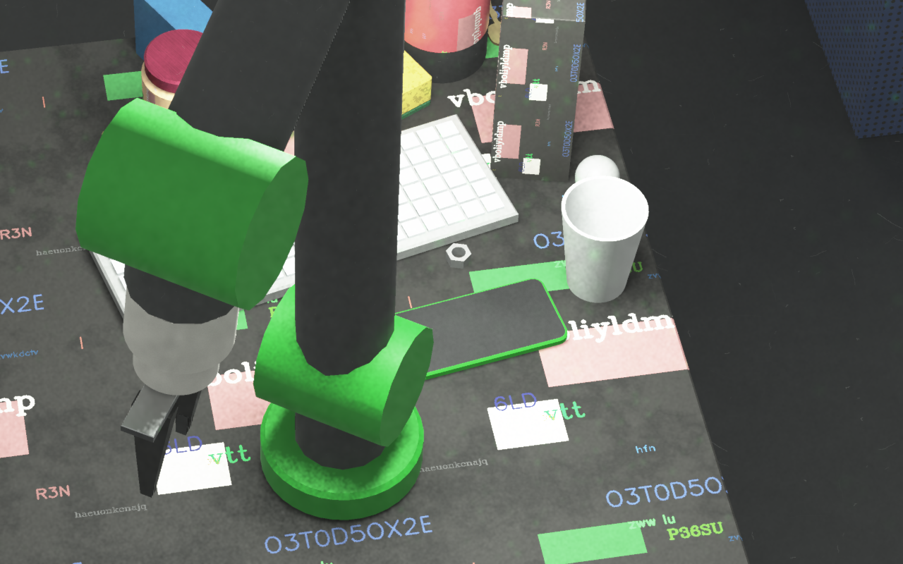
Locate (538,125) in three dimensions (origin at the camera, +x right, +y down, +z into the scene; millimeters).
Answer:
(76, -137, 2743)

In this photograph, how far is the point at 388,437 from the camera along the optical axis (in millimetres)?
2485

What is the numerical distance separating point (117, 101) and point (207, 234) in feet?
3.13

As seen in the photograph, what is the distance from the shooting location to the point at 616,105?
13.537 ft

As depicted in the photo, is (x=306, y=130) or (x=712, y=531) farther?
(x=712, y=531)

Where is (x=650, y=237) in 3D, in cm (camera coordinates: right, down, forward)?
(25.2, -5.6, 398.0)

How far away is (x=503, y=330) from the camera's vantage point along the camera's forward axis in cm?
267.5

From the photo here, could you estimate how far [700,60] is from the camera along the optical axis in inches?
164.77

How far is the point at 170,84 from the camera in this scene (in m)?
2.67

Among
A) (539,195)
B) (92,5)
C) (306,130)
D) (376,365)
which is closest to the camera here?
(306,130)

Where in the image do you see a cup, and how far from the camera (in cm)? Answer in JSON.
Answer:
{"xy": [601, 235], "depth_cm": 272.1}

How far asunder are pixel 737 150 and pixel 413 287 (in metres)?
1.44

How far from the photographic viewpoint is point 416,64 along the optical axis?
283.4 centimetres

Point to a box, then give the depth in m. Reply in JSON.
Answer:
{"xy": [537, 88], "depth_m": 2.708}

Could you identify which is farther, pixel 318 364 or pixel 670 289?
pixel 670 289

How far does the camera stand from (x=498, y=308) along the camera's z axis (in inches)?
105.93

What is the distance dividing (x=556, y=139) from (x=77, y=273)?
1.422 feet

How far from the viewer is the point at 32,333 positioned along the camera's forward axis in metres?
2.66

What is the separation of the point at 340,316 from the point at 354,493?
0.20 metres
